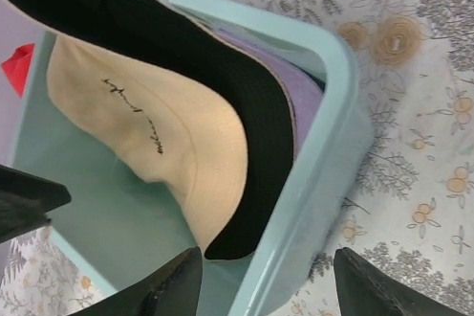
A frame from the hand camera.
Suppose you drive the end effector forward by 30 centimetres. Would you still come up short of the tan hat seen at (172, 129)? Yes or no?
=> No
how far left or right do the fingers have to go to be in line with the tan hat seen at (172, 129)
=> Left by 9 centimetres
